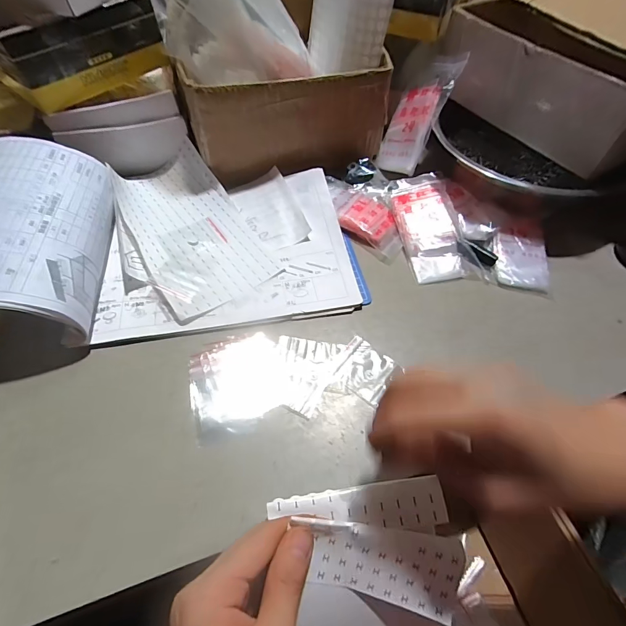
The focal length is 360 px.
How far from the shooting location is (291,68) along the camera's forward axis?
45.8 cm

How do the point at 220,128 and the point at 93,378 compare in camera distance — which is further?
the point at 220,128

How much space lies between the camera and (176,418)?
0.991 feet

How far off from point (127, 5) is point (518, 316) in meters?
0.556

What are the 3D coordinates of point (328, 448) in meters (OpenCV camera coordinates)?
(0.013, 0.108, 0.287)

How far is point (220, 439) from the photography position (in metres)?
0.287

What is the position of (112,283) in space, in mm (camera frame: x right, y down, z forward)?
(-211, -32, 378)

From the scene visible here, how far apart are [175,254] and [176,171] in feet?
0.505

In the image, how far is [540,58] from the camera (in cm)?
38.5

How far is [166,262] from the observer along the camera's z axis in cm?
39.0

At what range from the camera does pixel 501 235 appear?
1.391 feet

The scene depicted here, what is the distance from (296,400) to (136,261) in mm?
233

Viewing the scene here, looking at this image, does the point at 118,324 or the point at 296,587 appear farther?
the point at 118,324

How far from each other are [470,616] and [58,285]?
485mm

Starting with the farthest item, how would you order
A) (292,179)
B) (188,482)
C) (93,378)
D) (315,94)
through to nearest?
(292,179) > (315,94) > (93,378) > (188,482)

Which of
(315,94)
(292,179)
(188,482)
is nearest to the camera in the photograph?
(188,482)

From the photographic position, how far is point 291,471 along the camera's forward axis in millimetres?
280

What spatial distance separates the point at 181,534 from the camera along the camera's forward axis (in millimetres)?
256

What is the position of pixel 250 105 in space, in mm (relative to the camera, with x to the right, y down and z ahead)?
(-72, -237, 411)

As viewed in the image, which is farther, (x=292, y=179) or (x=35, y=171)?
(x=292, y=179)

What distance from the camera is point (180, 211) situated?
45.0 centimetres

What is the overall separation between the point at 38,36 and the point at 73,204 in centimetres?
18.1

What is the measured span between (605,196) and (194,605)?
580mm
